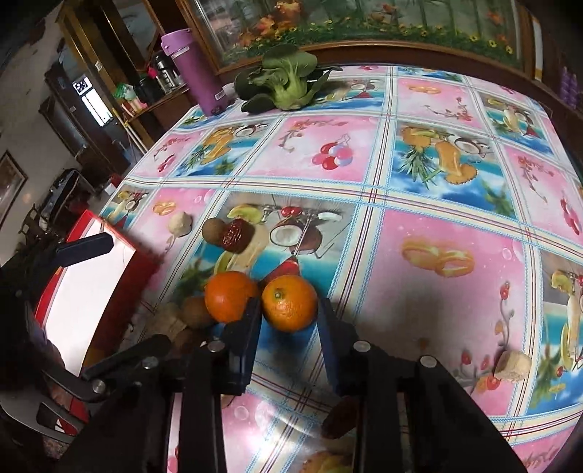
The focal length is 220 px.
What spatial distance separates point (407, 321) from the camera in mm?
110

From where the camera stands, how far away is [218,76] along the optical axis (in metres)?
1.020

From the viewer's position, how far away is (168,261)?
191mm

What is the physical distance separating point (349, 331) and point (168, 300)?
0.151 m

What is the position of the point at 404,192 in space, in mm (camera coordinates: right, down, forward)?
(90, -42, 155)

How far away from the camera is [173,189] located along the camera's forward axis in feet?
0.851

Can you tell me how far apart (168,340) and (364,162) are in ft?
0.653

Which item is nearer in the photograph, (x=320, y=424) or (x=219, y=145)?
(x=320, y=424)

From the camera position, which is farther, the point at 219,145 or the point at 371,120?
the point at 219,145

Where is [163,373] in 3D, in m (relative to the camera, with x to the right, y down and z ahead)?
(-0.045, 0.046, 0.062)

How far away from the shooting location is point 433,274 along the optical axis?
11.8 cm

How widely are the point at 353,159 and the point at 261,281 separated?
0.135 meters

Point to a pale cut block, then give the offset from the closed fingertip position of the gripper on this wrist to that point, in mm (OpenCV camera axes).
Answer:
[166,320], offset (-82, 13, -2)

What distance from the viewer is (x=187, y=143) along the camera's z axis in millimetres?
338

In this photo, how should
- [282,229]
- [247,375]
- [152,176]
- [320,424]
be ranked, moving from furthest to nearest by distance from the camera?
[152,176] → [282,229] → [320,424] → [247,375]

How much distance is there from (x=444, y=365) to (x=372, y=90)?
35.4 cm

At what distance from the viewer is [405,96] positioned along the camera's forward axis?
0.237 metres

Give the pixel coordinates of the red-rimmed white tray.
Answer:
(78,302)

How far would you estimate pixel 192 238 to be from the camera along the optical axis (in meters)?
0.197
